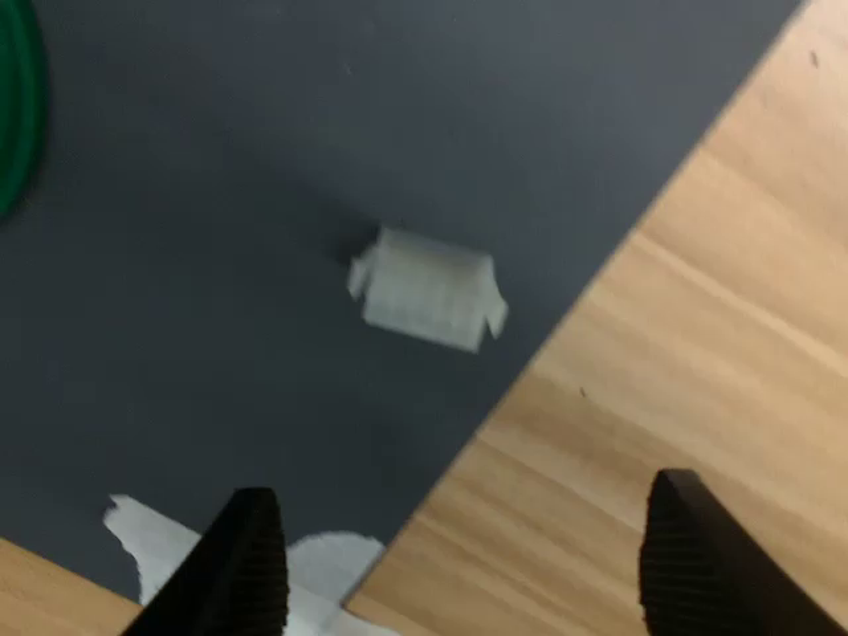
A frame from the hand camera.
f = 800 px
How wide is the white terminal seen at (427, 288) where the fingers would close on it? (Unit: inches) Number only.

1.3

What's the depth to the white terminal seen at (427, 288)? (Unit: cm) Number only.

16.3

